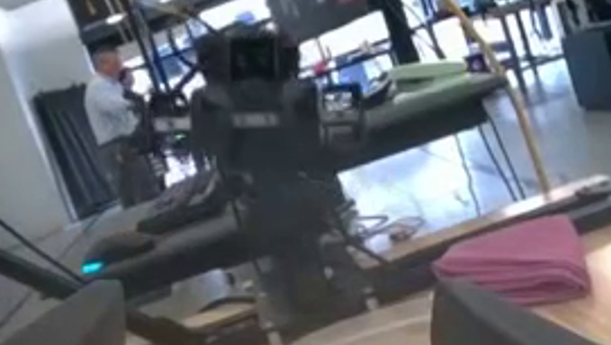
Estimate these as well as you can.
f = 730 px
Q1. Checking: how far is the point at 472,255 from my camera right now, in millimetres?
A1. 717 millimetres

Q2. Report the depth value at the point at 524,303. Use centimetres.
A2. 67.4 centimetres

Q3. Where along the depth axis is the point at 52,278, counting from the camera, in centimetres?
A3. 74.8 centimetres

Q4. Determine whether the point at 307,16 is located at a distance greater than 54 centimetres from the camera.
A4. yes

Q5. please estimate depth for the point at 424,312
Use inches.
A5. 28.7 inches

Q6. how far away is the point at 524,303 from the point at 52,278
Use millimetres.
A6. 466 millimetres

